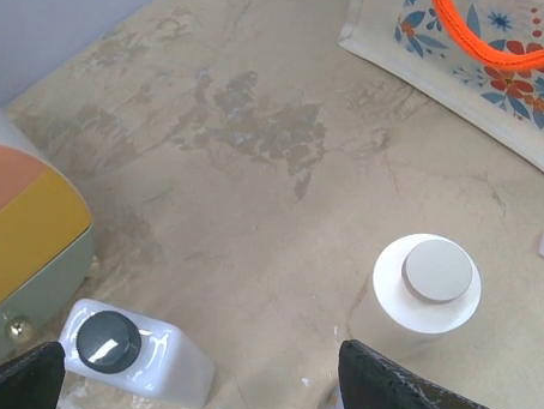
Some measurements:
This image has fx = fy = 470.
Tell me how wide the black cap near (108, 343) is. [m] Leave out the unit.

0.035

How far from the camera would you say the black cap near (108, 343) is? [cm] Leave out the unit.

26.4

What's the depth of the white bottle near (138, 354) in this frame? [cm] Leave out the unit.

27.5

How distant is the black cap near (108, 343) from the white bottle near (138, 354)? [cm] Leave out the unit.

2.0

